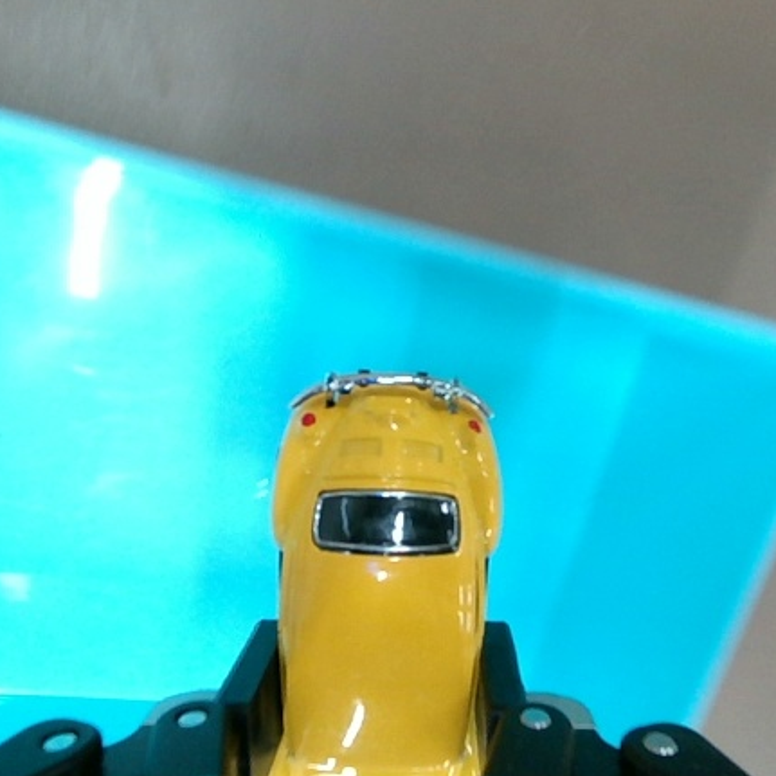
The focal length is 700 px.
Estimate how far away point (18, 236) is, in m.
0.237
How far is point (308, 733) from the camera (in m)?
0.131
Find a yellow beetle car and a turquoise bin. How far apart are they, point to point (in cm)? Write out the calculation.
Yellow beetle car: pixel (386, 510), depth ≈ 12.7 cm
Turquoise bin: pixel (89, 321), depth ≈ 25.1 cm
Offset across the image ≈ 12.4 cm
Depth offset = 25.1 - 12.7 = 12.4 cm
Distance = √(offset across the image² + depth offset²) = √(12.4² + 12.4²) = 17.5 cm
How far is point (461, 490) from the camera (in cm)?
13.2
